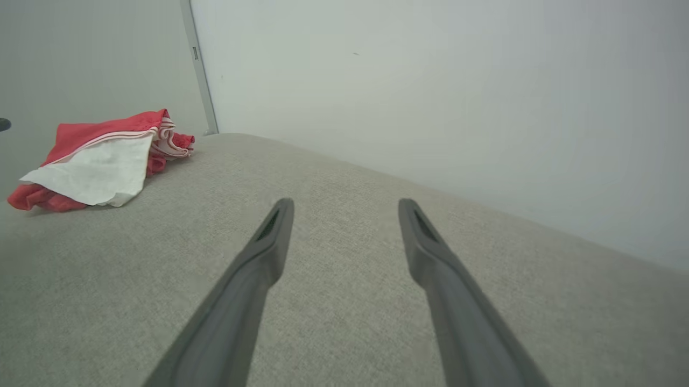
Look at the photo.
Measure point (609, 128) to point (134, 313), straight line. Use metres. Return JSON. -> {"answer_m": 0.580}
Checking: how far is point (454, 83) from my camera right now? Use metres. Return JSON. -> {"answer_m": 0.449}
Find the distance between point (314, 213) and the camera. Use metres. Return JSON. -> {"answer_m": 0.300}
Can you tell how far point (609, 128) is from the camera? Use metres. Return JSON. -> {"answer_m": 0.351}
Give me the depth of point (282, 101). Use metres. Return JSON. -> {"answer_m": 0.715}
Looking at this photo, what's the depth of point (134, 313)? Use metres. Return JSON. -> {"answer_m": 0.190}
